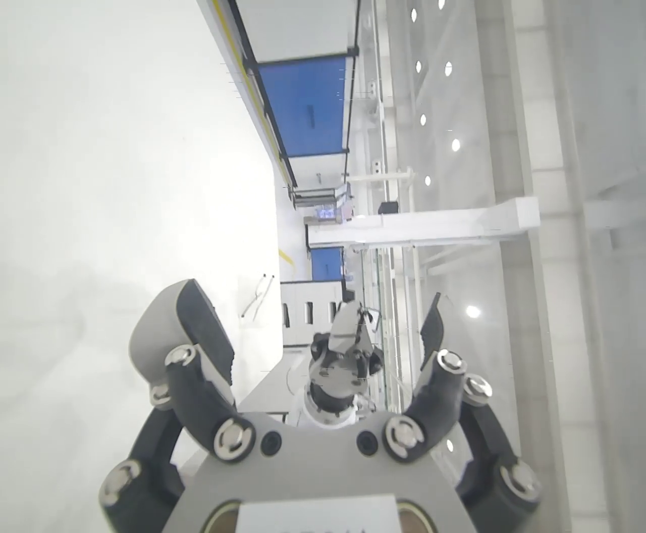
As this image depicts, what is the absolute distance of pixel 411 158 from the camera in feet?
17.594

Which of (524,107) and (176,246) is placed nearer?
(176,246)

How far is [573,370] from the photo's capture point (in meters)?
2.686

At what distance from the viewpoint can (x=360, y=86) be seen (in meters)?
5.231

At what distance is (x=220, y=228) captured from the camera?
34.7cm

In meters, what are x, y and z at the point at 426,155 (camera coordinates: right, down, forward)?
(2.446, -2.950, 5.224)

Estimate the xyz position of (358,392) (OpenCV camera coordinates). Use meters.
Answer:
(0.046, 0.136, 0.280)

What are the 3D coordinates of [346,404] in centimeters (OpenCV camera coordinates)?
(3.5, 16.4, 30.5)

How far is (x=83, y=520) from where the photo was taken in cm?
13.4

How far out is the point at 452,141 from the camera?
15.020 ft

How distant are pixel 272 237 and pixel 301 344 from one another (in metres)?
0.775

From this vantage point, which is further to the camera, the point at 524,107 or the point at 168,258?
the point at 524,107

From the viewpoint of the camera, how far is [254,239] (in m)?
0.488

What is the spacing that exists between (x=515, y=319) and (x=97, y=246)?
4.650m

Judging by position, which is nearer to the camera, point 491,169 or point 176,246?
point 176,246

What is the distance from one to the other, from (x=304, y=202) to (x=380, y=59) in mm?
4102

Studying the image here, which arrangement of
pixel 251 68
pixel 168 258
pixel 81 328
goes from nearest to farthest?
pixel 81 328
pixel 168 258
pixel 251 68

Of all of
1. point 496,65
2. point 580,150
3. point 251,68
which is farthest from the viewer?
point 496,65

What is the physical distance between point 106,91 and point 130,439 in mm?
276

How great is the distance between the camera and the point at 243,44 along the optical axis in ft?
6.333

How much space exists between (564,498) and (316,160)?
5308 mm

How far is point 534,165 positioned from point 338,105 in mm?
2952

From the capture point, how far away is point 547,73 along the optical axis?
3.178 metres
